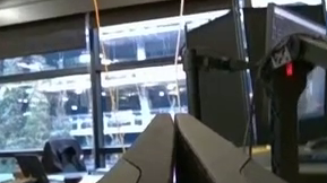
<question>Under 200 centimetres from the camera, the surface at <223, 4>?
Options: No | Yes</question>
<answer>No</answer>
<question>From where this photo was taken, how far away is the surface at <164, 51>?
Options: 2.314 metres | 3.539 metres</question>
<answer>3.539 metres</answer>
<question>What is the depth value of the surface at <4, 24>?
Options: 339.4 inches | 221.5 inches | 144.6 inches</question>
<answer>144.6 inches</answer>
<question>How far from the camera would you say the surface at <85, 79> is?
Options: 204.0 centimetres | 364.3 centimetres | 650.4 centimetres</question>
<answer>364.3 centimetres</answer>
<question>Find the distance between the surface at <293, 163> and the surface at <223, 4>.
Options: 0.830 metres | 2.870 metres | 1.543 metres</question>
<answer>2.870 metres</answer>
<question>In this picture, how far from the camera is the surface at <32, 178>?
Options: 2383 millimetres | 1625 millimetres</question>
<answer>2383 millimetres</answer>
